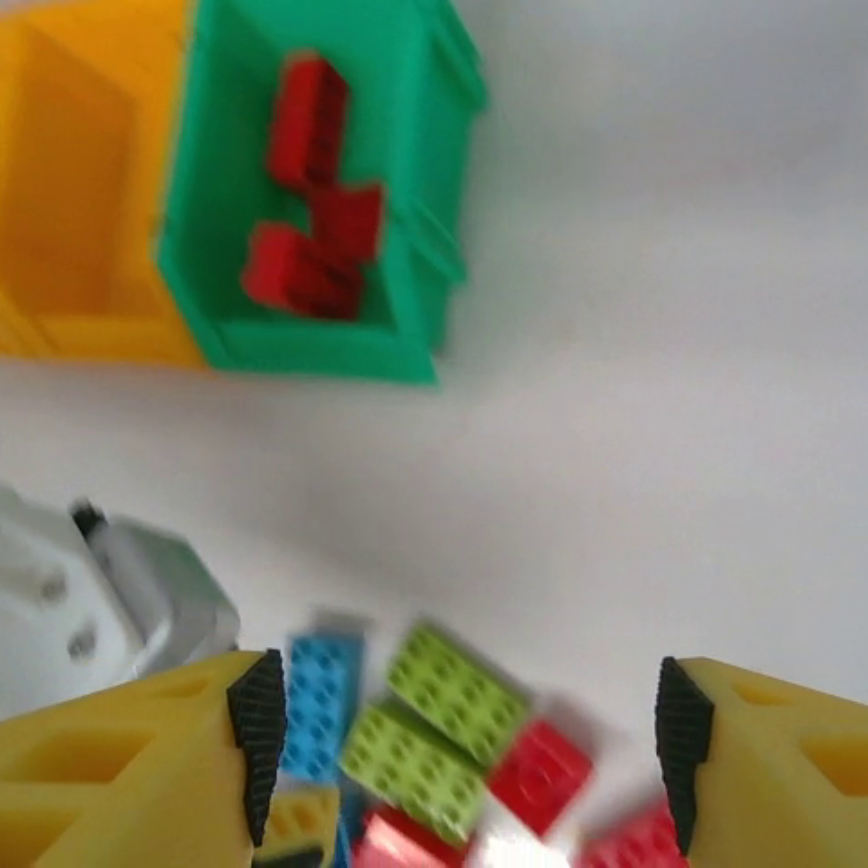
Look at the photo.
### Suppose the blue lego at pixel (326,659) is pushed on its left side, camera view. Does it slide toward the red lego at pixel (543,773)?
Yes

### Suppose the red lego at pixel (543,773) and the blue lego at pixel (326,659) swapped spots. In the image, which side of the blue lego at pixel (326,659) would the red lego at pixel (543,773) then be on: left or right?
Left

